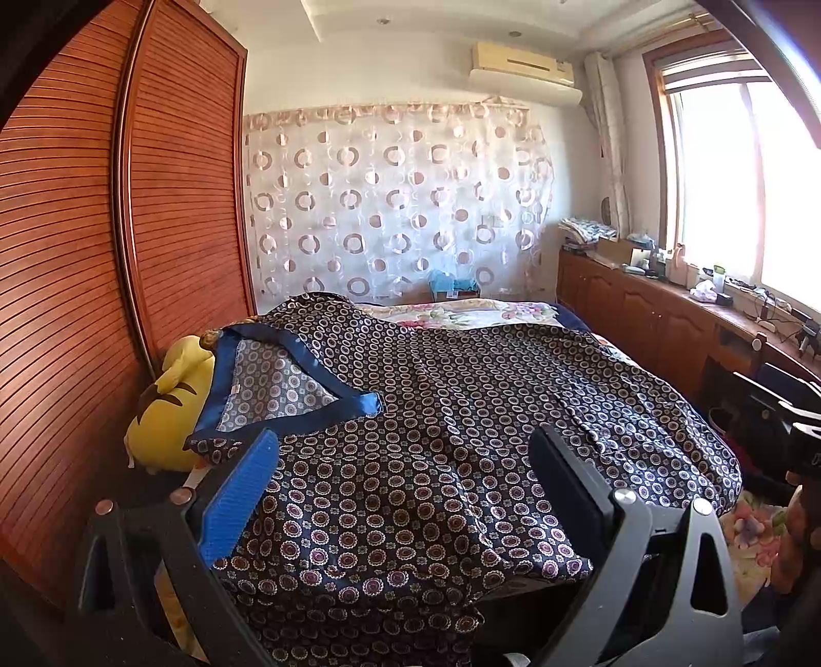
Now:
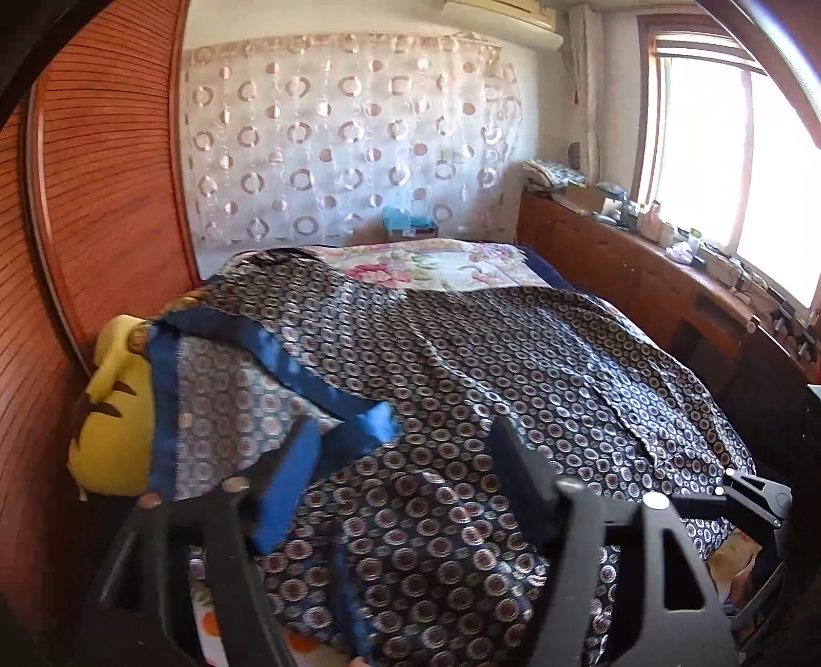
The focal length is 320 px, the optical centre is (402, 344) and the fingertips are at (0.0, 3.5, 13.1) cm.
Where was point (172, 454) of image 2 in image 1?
[220, 411]
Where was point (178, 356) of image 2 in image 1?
[238, 350]
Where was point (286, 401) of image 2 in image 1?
[305, 382]
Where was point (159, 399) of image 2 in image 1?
[217, 377]
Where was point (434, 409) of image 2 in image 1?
[410, 399]
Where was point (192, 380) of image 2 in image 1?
[245, 365]
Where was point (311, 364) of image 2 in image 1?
[328, 365]
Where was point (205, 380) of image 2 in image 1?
[254, 366]
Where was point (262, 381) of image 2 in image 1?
[291, 368]
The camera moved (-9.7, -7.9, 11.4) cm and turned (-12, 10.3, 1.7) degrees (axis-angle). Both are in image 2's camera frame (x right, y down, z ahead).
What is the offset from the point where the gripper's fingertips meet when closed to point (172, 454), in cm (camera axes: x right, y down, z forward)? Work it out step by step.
In image 1: (220, 411)
Lens distortion: too large to triangulate
Estimated depth ~ 22.3 cm
Right of the camera ~ -20.9 cm
Down from the camera ~ 10.0 cm
From the fingertips = (right, down, depth) - fingertips = (-20.9, 10.0, 22.3) - (0.0, 3.5, 13.1) = (-20.9, 6.5, 9.2) cm
Would the fingertips close on that exact spot? no
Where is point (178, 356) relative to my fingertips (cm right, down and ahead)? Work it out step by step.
In image 1: (238, 350)
Lens distortion: large, but it mostly cancels out here
Without the rotation = (238, 350) rotated by (12, -10.3, -1.7) degrees = (152, 285)
Disparity in y = 285 - 356 = -71 px
Pixels from centre = 285 - 344 = -59 px
Depth = (focal length * move down - pixels from centre * move ahead) / disparity = (320 * (-7.9) - (-59) * 11.4) / (-71) = (-2528 - (-672.6)) / (-71) = -1855.4 / (-71) = 26.1 cm
Right of the camera ~ -22.2 cm
Down from the camera ~ 1.1 cm
From the fingertips = (right, down, depth) - fingertips = (-22.2, 1.1, 26.1) - (0.0, 3.5, 13.1) = (-22.2, -2.4, 13.0) cm
Would the fingertips close on that exact spot? no
